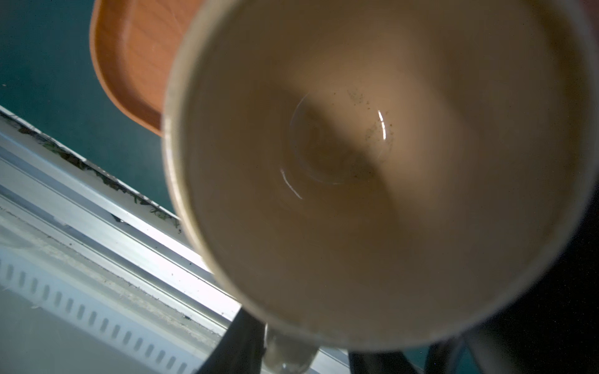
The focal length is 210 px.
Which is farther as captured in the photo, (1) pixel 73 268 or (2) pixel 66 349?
(2) pixel 66 349

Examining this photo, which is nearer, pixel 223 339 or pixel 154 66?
pixel 223 339

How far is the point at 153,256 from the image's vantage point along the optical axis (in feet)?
0.54

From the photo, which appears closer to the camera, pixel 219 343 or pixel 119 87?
pixel 219 343

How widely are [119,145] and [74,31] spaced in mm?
67

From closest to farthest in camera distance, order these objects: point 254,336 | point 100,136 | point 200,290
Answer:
point 254,336 → point 100,136 → point 200,290

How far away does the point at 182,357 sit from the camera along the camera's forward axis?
0.609 ft

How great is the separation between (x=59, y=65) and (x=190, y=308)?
7.27 inches

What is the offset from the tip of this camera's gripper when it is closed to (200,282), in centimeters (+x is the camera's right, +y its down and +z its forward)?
(-7.9, 3.1, 7.1)

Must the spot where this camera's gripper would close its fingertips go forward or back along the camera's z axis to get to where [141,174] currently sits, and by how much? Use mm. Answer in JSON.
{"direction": "forward", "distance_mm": 54}

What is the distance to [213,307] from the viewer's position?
0.559ft

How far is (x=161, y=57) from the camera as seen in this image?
12.6 centimetres

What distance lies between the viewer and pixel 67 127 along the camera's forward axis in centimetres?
14.4

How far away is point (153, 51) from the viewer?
12.6cm

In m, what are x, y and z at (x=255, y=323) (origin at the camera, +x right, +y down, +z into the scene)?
(-0.015, 0.048, 0.071)

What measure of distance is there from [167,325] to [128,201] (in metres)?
0.10

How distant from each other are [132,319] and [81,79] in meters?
0.18

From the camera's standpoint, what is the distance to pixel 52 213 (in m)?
0.16

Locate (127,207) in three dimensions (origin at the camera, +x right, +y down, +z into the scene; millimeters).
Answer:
(-129, 24, 156)

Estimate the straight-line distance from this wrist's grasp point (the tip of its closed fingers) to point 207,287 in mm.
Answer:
109

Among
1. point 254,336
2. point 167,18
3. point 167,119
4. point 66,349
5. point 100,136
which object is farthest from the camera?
point 66,349

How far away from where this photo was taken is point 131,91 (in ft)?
0.43

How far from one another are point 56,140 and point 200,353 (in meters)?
0.19

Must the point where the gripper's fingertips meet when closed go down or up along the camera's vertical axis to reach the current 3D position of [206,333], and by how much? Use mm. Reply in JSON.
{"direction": "down", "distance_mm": 76}

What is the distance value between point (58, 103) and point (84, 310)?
16.1 cm

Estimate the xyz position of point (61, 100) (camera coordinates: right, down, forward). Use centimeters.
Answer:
(-16.1, -4.5, 14.0)

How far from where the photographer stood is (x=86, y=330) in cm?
18.6
